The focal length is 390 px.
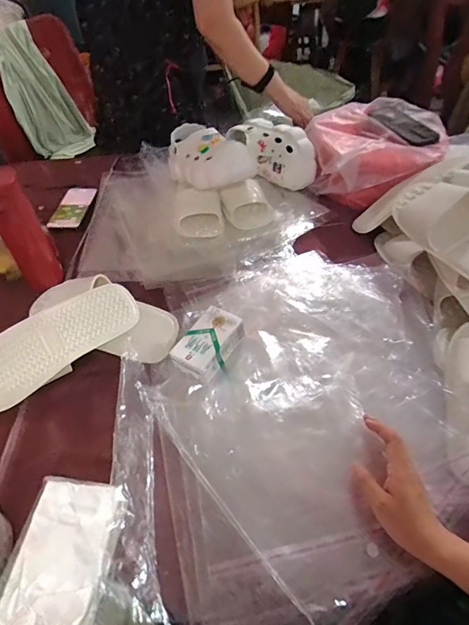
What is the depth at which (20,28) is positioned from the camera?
1.233m

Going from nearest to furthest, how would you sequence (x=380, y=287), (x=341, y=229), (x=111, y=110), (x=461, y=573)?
(x=461, y=573) → (x=380, y=287) → (x=341, y=229) → (x=111, y=110)

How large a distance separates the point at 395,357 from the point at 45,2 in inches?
93.76

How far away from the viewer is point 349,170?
0.726 meters

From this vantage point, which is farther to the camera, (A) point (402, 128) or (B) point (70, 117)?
(B) point (70, 117)

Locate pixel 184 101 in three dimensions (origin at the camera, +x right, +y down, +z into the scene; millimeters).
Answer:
(-135, -568, 1025)

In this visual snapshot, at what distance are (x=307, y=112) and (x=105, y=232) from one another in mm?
581

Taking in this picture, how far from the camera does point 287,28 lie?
2.189m

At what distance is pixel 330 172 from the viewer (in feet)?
2.469

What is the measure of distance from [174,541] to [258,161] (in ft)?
2.380

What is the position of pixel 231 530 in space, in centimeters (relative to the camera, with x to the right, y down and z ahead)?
(-0.3, 24.7, 44.3)

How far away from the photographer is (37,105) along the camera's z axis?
132.9 centimetres

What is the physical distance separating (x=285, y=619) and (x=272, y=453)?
16.6 centimetres

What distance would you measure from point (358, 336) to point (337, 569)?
304 mm

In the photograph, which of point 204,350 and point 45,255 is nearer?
point 204,350

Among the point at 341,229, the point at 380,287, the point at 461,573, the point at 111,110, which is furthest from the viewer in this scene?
the point at 111,110

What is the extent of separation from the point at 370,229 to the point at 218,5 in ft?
1.988

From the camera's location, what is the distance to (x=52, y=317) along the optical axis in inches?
23.17

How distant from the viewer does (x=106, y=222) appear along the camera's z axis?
0.813m

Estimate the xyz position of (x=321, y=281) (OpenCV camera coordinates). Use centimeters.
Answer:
(15.1, -5.5, 66.4)

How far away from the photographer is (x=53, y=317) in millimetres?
589

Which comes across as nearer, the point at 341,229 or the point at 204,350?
the point at 204,350

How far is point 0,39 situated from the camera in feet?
3.973
